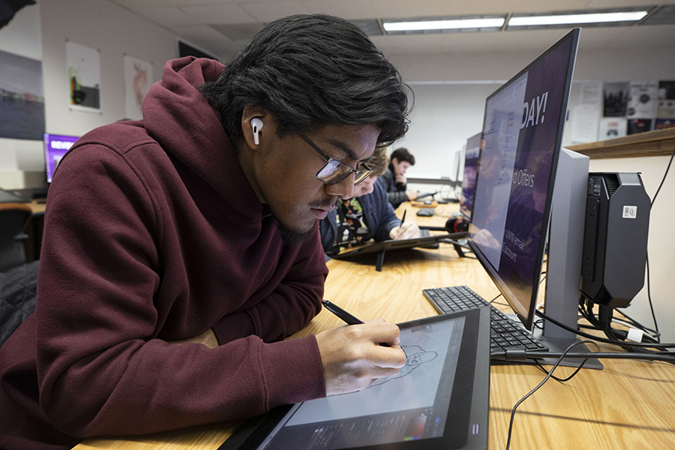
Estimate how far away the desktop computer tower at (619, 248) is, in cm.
68.6
